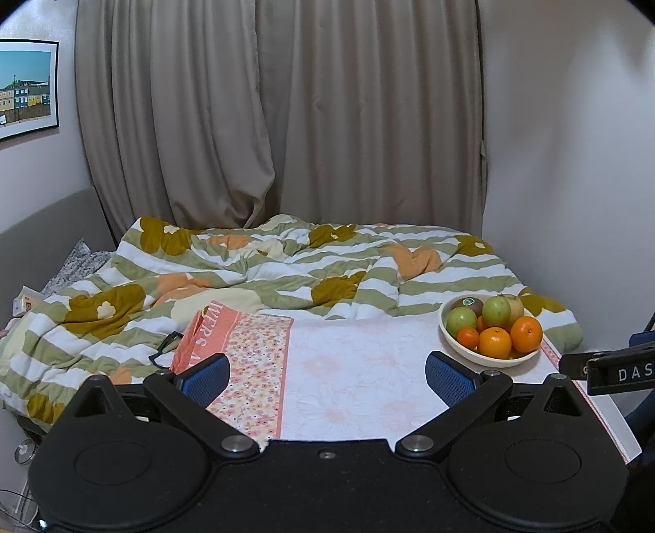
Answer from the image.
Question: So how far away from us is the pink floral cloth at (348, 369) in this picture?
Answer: 18.0 inches

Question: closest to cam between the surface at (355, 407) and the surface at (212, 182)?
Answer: The surface at (355, 407)

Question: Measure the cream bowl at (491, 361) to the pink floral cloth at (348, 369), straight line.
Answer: 8.7 inches

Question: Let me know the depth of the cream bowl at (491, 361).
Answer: 15.8 inches

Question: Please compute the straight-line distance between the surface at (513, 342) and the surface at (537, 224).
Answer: 35.4 inches

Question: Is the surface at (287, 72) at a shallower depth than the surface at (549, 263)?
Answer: No

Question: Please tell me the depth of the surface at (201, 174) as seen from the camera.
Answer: 52.7 inches

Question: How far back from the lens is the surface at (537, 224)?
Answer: 40.4 inches

